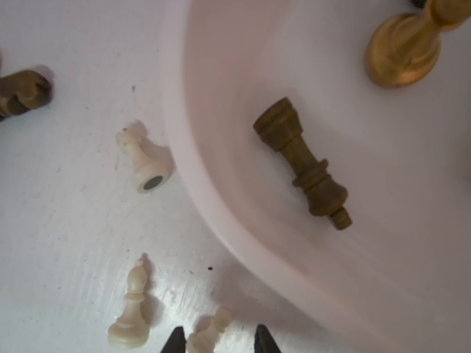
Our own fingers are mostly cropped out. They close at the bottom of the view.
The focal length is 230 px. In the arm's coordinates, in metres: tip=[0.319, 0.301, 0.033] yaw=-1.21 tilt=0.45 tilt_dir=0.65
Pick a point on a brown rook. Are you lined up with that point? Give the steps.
Brown rook: at (299, 160)
Where the gripper would land: (229, 307)
Offset right in the image ~ 0.031 m
Offset up in the image ~ 0.068 m
Image right, in the arm's axes = (cos(yaw), sin(yaw)) = (cos(-1.21), sin(-1.21)) = (0.353, -0.936)
Image up, in the arm's axes = (-sin(yaw), cos(yaw)) = (0.936, 0.353)
Move = offset right * image right + offset up * image up = 0.031 * (0.353, -0.936) + 0.068 * (0.936, 0.353) = (0.075, -0.005) m
Target = tip + move = (0.319, 0.301) + (0.075, -0.005) = (0.394, 0.296) m
Length of the move = sqrt(0.075**2 + (-0.005)**2) = 0.075 m
Lined up (within 0.02 m)? 0.075 >= 0.02, so no
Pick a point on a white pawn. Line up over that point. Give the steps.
White pawn: at (206, 340)
Where the gripper would land: (229, 307)
Offset right in the image ~ -0.013 m
Offset up in the image ~ -0.018 m
Image right, in the arm's axes = (cos(yaw), sin(yaw)) = (cos(-1.21), sin(-1.21)) = (0.353, -0.936)
Image up, in the arm's axes = (-sin(yaw), cos(yaw)) = (0.936, 0.353)
Move = offset right * image right + offset up * image up = -0.013 * (0.353, -0.936) + (-0.018) * (0.936, 0.353) = (-0.021, 0.006) m
Target = tip + move = (0.319, 0.301) + (-0.021, 0.006) = (0.298, 0.307) m
Length of the move = sqrt((-0.021)**2 + 0.006**2) = 0.022 m
Lined up before the move (within 0.02 m)? 0.022 >= 0.02, so no
